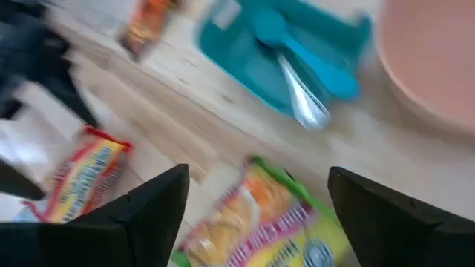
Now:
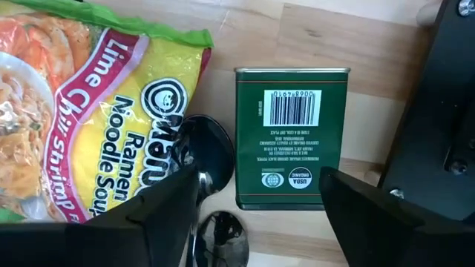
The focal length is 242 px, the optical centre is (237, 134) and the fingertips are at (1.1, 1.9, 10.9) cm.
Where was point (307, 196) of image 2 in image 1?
out of view
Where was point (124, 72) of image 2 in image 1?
[300, 229]
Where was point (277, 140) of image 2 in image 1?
out of view
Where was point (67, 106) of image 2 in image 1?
[262, 231]
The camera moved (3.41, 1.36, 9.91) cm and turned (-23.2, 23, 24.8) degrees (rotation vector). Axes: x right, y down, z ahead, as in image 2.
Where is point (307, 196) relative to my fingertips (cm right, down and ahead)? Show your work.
Match in image 1: out of view, so can't triangulate
Depth by eye: about 13.8 cm
Right of the camera = (x - centre x) * depth / focal length = (307 - 237) * 13.8 / 242 = 4.0 cm
Down from the camera = (y - centre y) * depth / focal length = (196 - 134) * 13.8 / 242 = 3.5 cm
From the fingertips = (right, down, depth) - fingertips = (4.0, 3.5, 13.8) - (1.1, 1.9, 10.9) = (2.9, 1.6, 2.9) cm
Would closing now pinch that exact spot? no
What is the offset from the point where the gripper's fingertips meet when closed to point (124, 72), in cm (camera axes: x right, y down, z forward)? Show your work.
Match in image 1: (300, 229)
Lens distortion: small
With the camera's turn undone = (300, 229) rotated by (23.2, -23, -24.8) degrees = (213, 115)
Shift in x = 213 - 124 = 89 px
Pixels from centre = 213 - 237 = -24 px
Depth = (focal length * move right - pixels from centre * move ahead) / shift = (242 * 3.41 - (-24) * 9.91) / 89 = (825.22 - (-237.84)) / 89 = 1063.06 / 89 = 11.9 cm
Right of the camera = (x - centre x) * depth / focal length = (124 - 237) * 11.9 / 242 = -5.6 cm
Down from the camera = (y - centre y) * depth / focal length = (72 - 134) * 11.9 / 242 = -3.0 cm
From the fingertips = (right, down, depth) - fingertips = (-5.6, -3.0, 11.9) - (1.1, 1.9, 10.9) = (-6.7, -4.9, 1.0) cm
Would closing now pinch that exact spot? no
